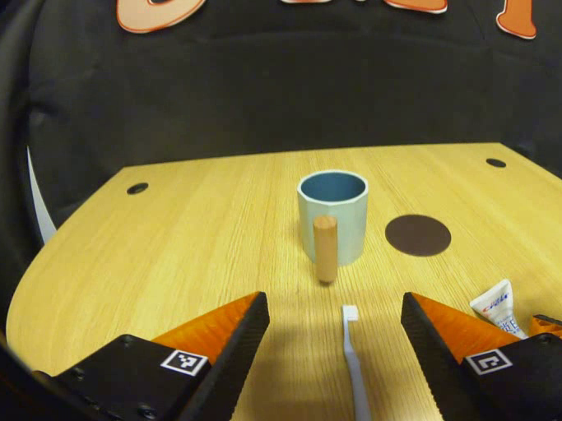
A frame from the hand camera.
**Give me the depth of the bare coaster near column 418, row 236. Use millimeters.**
304 mm

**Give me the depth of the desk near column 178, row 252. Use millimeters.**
335 mm

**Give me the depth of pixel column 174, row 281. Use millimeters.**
290 mm

